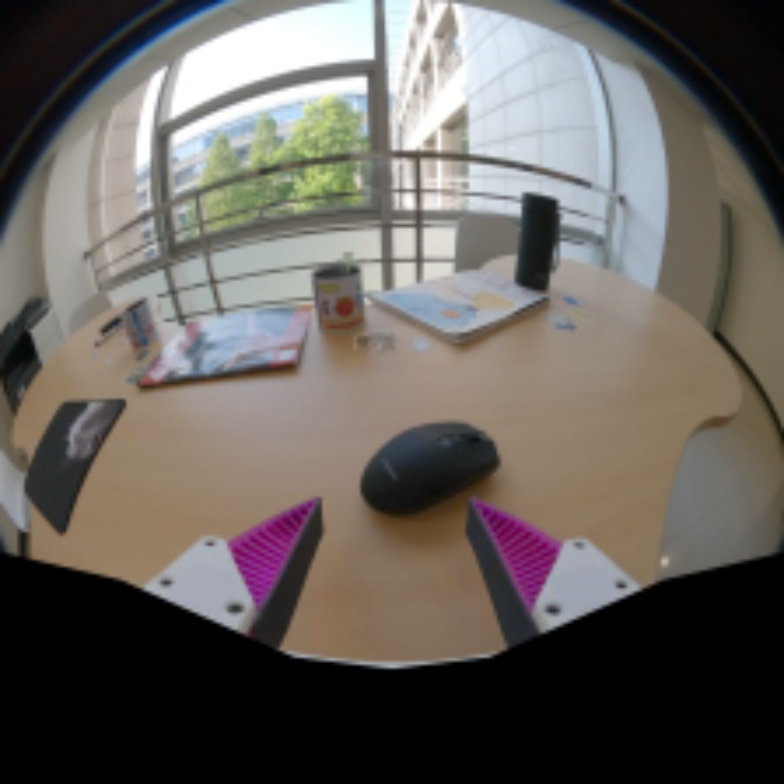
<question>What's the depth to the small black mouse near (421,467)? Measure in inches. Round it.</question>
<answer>8 inches</answer>
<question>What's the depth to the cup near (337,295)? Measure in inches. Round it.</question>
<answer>16 inches</answer>
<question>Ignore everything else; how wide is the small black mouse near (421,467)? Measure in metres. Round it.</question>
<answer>0.05 metres</answer>
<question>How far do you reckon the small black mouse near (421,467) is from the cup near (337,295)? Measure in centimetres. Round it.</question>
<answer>28 centimetres</answer>
